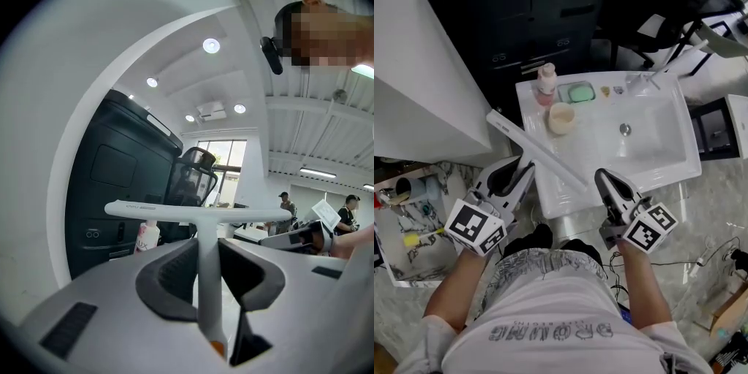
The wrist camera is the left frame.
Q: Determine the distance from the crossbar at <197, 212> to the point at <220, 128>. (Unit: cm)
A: about 572.3 cm
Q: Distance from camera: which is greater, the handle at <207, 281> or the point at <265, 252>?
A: the handle at <207, 281>
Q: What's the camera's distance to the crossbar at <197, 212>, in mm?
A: about 114 mm
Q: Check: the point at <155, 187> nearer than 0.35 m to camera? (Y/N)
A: N
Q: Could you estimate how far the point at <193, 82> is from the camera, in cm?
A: about 332.5 cm
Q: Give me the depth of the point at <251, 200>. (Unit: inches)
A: about 157.7 in
